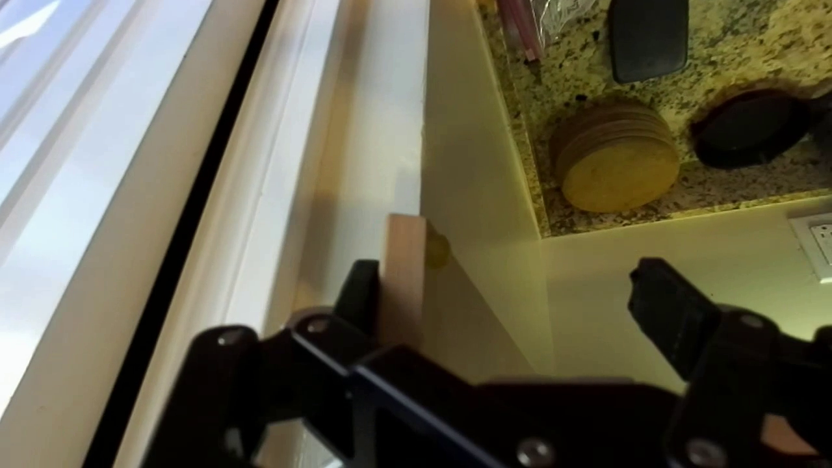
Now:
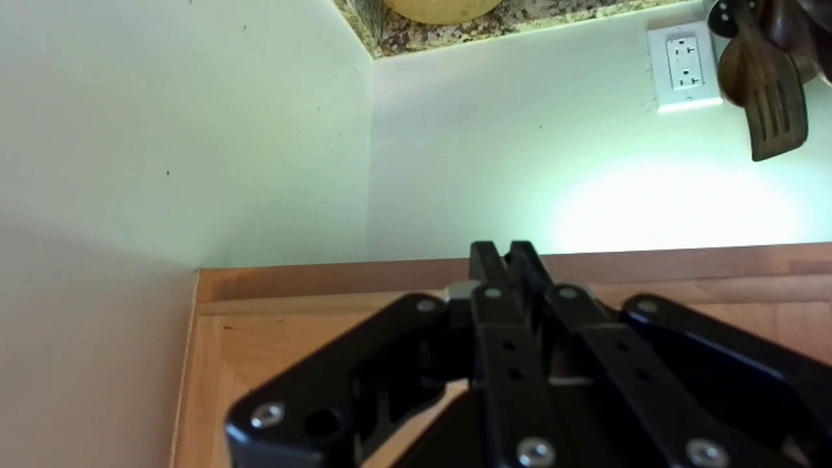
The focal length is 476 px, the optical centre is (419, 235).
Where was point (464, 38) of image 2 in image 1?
[624, 222]
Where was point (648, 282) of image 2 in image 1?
out of view
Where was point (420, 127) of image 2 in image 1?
[595, 293]
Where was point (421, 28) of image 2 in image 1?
[584, 215]
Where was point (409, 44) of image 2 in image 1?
[576, 227]
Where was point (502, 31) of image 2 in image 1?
[658, 218]
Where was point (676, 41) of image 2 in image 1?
[819, 227]
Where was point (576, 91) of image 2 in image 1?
[737, 265]
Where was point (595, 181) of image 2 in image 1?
hidden
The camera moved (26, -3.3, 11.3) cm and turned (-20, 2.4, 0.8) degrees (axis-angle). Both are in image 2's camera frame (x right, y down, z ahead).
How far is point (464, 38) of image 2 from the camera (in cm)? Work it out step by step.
Match in image 1: (624, 222)
Lens distortion: small
Corrected for the turn = (624, 222) rotated by (20, -2.4, -0.8) degrees = (614, 46)
Parallax in x = 614 − 464 = 150 px
Pixels from centre = 614 − 419 = 195 px
Depth = (focal length × move right − pixels from centre × move ahead) ÷ parallax = (476 × 26 − 195 × 11.3) ÷ 150 = (12376 − 2203.5) ÷ 150 = 10172.5 ÷ 150 = 67.8 cm
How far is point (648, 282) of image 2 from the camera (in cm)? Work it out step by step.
Match in image 1: out of view, so can't triangulate
Depth ≈ 26.3 cm
